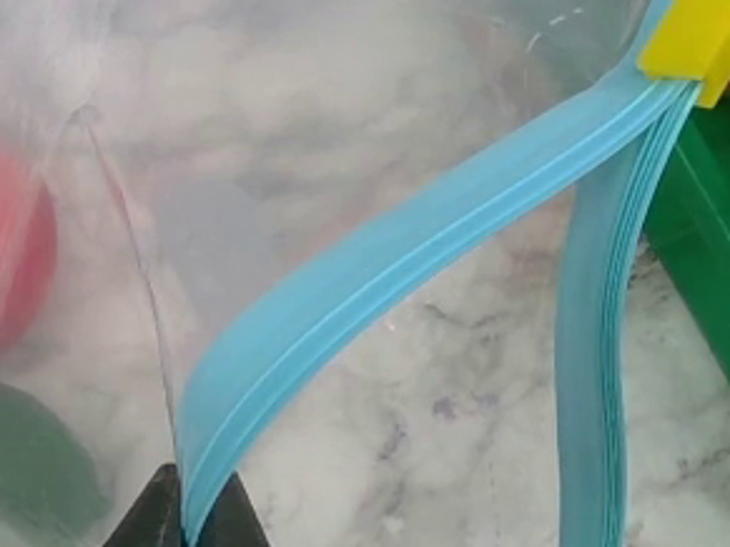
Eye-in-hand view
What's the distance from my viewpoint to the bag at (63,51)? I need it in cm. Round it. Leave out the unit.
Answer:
36
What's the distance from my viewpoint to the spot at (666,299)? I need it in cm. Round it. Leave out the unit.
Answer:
39
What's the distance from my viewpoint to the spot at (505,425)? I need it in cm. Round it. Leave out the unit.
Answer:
36
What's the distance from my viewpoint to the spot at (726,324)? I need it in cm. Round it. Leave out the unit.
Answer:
37
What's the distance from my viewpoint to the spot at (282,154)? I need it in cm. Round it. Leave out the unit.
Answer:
37
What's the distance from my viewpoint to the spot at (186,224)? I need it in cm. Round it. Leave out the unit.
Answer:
35
